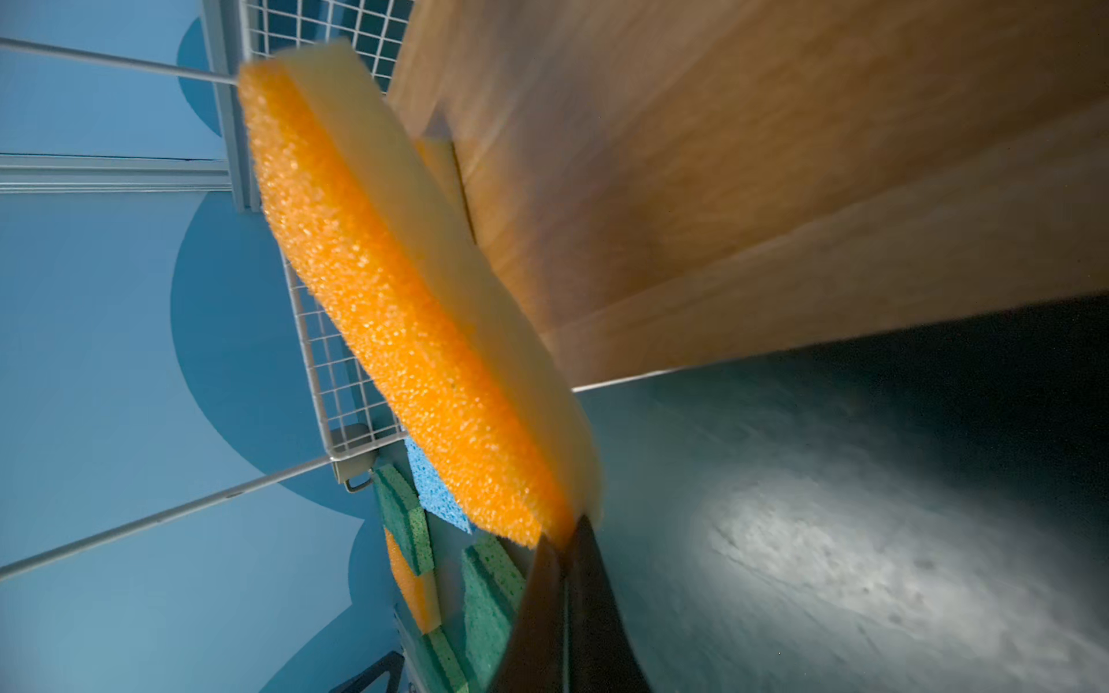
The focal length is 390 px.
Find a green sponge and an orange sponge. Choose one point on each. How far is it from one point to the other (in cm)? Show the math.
Green sponge: pixel (402, 513), depth ≈ 38.6 cm
Orange sponge: pixel (371, 232), depth ≈ 7.0 cm
Offset across the image ≈ 22.1 cm
Depth offset = 38.6 - 7.0 = 31.6 cm
Total distance = sqrt(offset across the image^2 + depth offset^2) = sqrt(22.1^2 + 31.6^2) = 38.6 cm
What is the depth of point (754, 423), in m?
0.105
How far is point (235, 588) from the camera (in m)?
0.585
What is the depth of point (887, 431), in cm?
8.2
